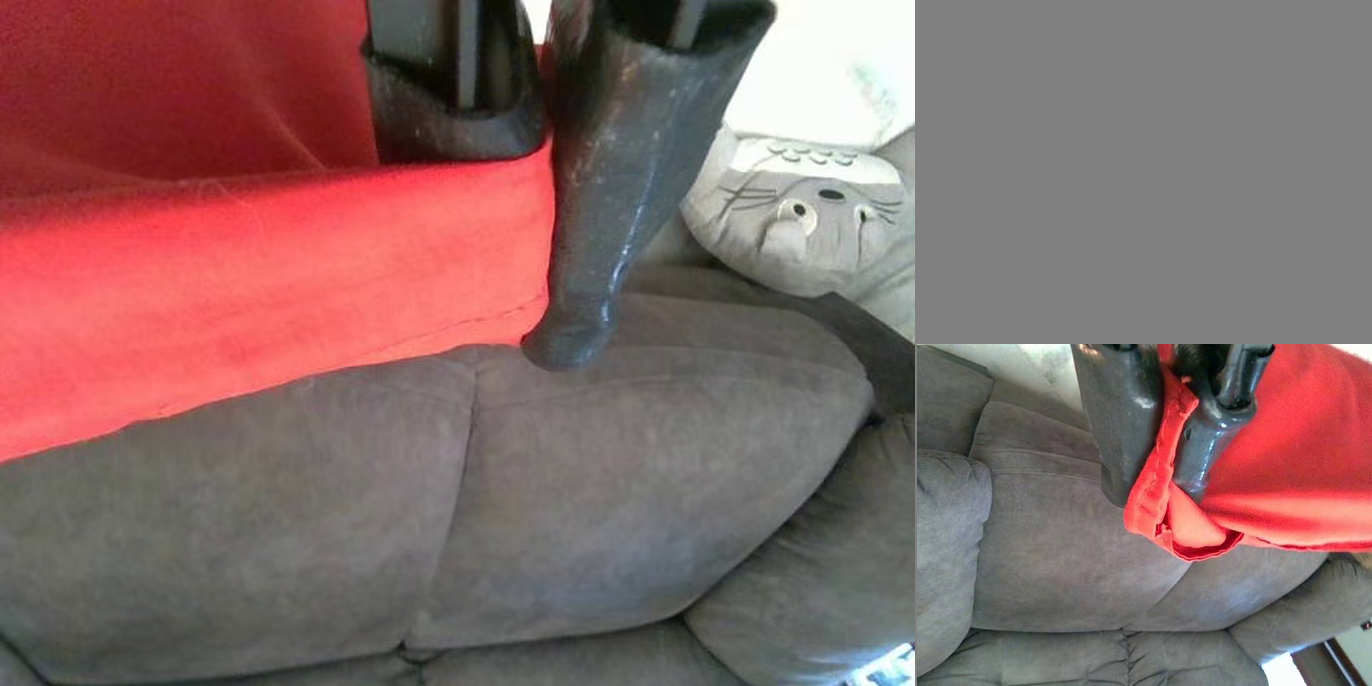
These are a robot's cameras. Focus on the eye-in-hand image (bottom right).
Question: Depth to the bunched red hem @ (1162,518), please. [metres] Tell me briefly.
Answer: Roughly 0.076 m.

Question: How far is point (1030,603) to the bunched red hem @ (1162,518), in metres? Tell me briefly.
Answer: approx 0.666 m

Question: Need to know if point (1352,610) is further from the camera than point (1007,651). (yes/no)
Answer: Yes.

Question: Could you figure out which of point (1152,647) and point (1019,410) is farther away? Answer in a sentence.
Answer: It's point (1152,647).

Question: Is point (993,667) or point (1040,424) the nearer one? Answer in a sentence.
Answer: Point (1040,424) is in front.

